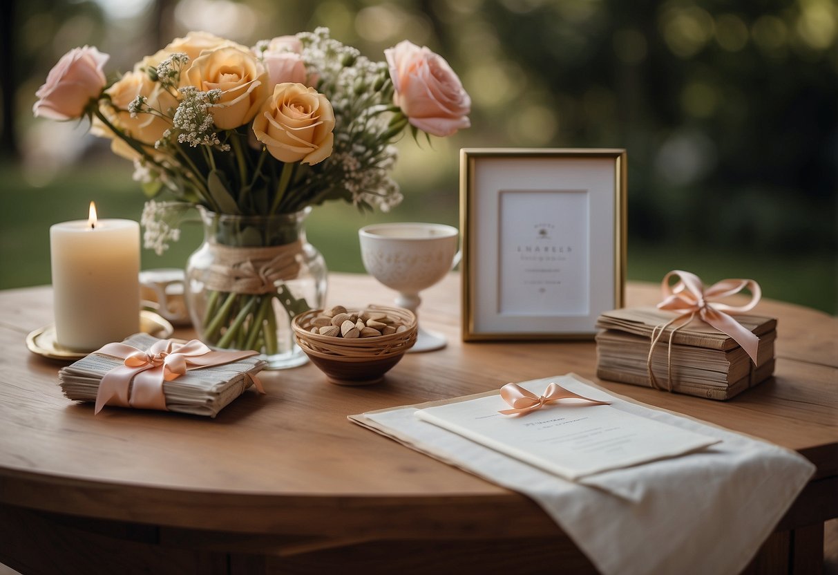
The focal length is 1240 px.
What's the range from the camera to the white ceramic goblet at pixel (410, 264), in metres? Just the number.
1.125

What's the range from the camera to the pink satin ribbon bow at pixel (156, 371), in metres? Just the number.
0.974

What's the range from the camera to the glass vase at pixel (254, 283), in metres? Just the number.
1.083

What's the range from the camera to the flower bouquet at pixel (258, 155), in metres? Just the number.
1.092

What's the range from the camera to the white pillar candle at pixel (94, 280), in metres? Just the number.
1.085

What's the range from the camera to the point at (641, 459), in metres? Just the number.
0.857

